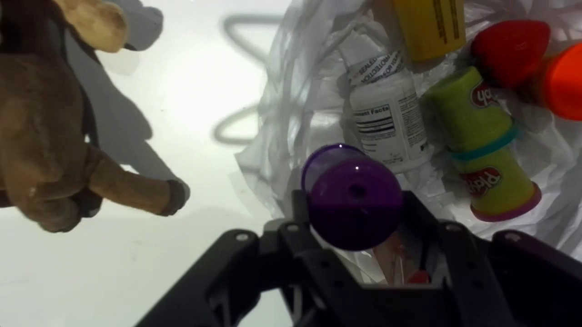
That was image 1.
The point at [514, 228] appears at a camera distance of 29 cm.
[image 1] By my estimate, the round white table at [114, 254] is 31 cm from the camera.
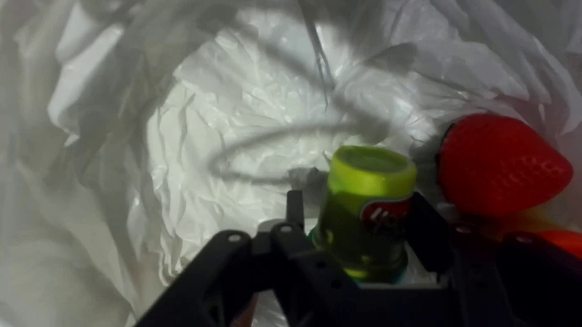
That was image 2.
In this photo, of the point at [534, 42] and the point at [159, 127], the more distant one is the point at [159, 127].
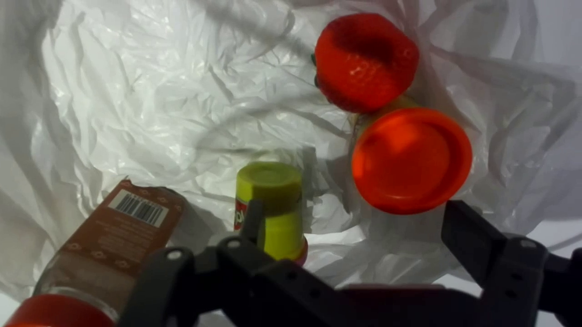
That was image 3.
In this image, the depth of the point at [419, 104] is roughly 17 cm.
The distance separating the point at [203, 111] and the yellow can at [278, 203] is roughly 7 cm.
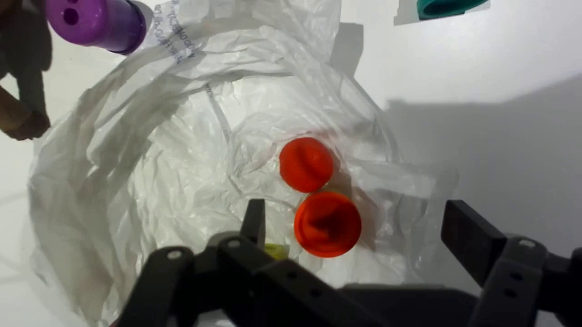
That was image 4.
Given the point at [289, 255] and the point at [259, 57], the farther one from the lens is the point at [289, 255].
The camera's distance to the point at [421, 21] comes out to 27 cm.
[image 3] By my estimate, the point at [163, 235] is 19 cm from the camera.
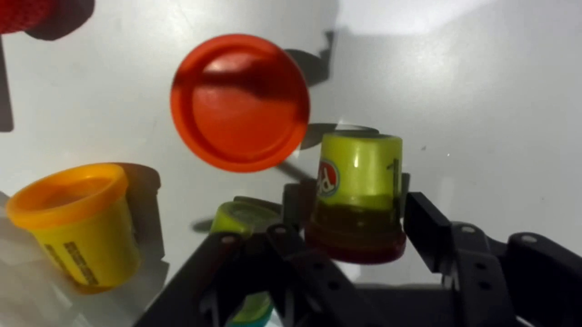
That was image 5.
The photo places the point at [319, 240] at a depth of 15 cm.
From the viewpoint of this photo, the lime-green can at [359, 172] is 15 cm away.
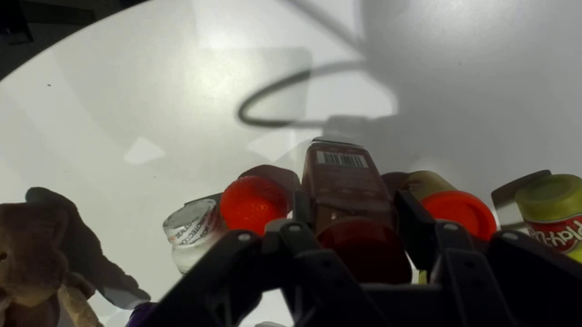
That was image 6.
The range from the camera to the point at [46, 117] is 24 cm.
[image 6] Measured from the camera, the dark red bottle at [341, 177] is 17 cm away.
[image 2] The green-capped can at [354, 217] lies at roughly 13 cm from the camera.
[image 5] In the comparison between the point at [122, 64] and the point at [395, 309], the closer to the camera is the point at [395, 309].
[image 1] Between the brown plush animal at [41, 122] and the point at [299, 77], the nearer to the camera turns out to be the brown plush animal at [41, 122].
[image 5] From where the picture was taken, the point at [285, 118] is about 12 cm away.
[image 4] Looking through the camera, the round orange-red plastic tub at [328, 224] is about 26 cm away.
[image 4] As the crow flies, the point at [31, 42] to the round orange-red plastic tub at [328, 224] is 30 cm.
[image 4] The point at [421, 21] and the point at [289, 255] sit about 23 cm from each other.
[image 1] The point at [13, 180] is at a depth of 20 cm.
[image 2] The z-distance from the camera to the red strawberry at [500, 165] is 13 cm.
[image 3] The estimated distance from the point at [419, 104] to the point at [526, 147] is 8 cm.
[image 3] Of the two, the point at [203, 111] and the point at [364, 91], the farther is the point at [203, 111].
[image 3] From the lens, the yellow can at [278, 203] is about 18 cm away.
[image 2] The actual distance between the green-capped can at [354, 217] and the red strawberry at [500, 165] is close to 6 cm.
